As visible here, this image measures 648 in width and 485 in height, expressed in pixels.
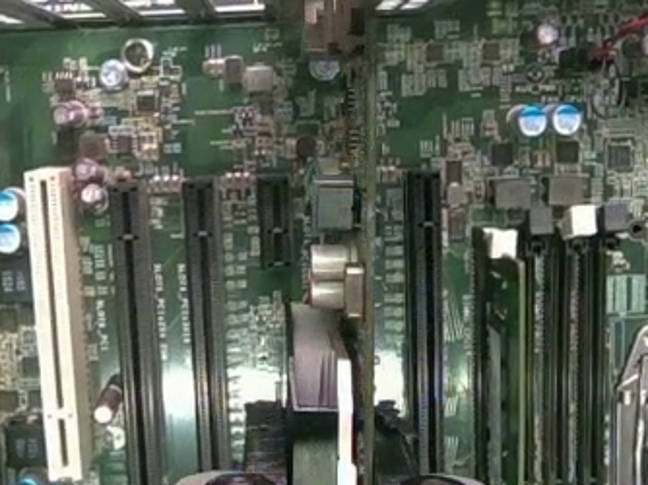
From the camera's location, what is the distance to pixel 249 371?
0.730 feet

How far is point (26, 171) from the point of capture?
209 millimetres

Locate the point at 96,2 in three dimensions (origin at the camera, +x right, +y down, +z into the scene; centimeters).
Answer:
(-5.1, -5.4, 16.7)

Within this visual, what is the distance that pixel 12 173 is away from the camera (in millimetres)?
208

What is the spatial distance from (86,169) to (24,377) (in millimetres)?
66

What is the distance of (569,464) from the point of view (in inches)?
9.13

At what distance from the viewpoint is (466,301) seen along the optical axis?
22.3cm

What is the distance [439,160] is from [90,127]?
0.098m

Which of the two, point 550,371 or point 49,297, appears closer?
point 49,297

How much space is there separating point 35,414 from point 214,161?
90 mm

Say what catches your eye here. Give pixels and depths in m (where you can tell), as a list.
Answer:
- motherboard (214, 101): 0.209 m
- gpu (321, 385)

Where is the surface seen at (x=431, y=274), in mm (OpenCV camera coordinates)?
(30, 9, 218)

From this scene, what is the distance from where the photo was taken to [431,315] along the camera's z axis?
220mm

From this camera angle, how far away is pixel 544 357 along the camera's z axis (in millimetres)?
226

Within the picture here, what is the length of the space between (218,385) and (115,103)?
85 mm

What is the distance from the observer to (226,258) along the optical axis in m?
0.217
